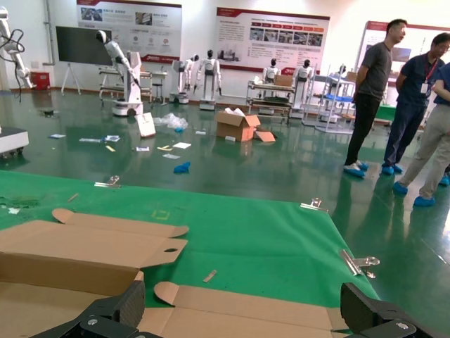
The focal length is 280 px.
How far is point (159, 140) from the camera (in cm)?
405.5
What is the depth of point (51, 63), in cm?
636.7
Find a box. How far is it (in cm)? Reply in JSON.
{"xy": [240, 127], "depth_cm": 427.6}
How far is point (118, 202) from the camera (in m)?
0.708
